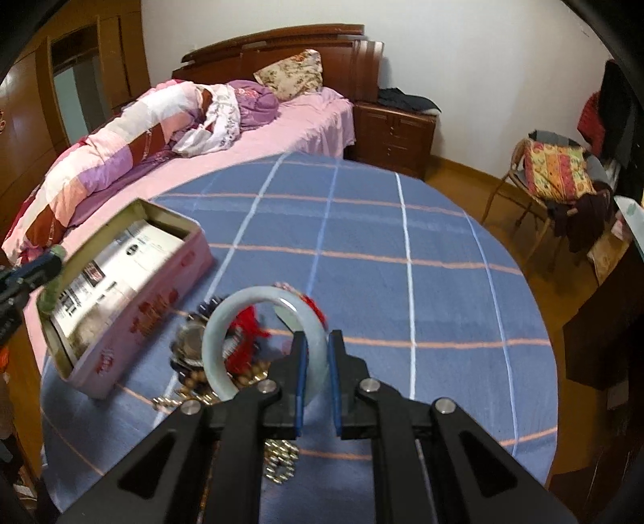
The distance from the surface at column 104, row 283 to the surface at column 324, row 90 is 162.4cm.
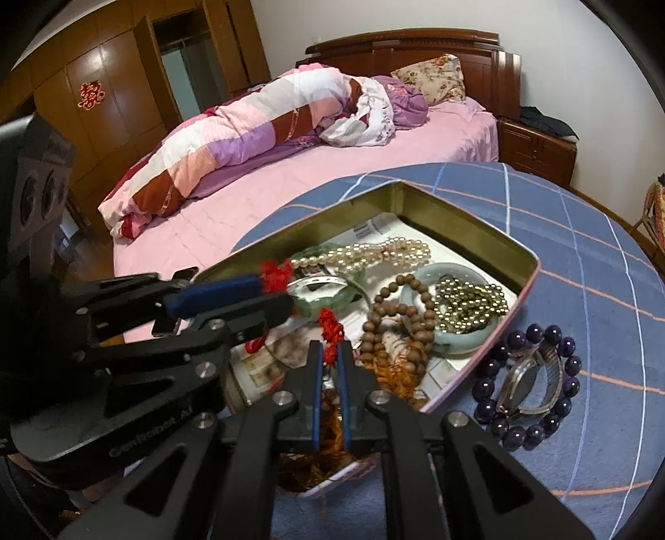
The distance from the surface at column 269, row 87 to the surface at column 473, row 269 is 91.4cm.
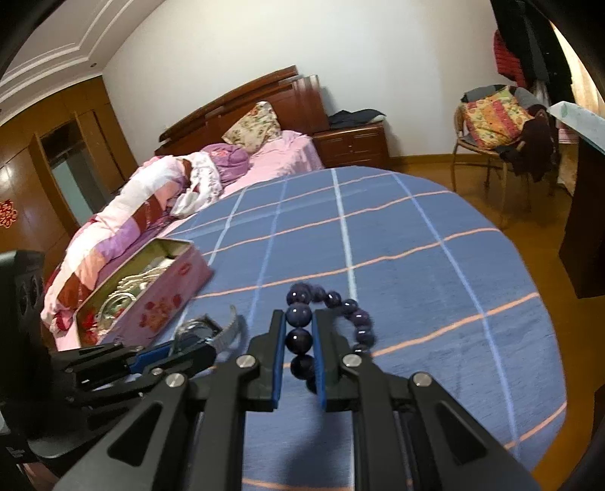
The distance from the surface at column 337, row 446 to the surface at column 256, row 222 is 30.3cm.
